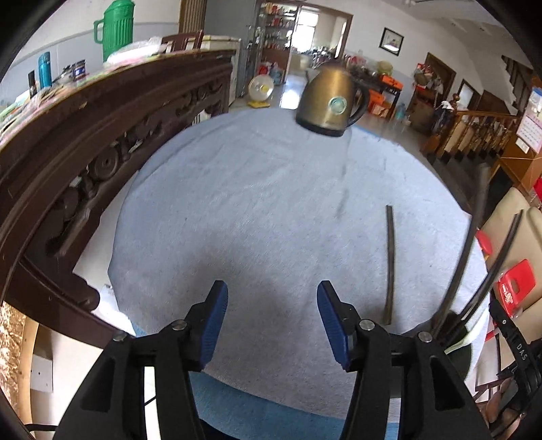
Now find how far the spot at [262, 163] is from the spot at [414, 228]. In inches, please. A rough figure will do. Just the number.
13
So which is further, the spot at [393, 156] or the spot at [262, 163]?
spot at [393, 156]
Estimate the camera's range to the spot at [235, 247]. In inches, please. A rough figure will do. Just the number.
10
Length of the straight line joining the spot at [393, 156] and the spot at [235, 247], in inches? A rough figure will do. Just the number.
23
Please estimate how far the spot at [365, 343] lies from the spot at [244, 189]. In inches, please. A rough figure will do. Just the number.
12
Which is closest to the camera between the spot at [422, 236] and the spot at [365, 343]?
spot at [365, 343]
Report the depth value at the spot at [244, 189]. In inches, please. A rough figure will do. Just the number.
13
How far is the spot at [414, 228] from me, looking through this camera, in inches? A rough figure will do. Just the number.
14
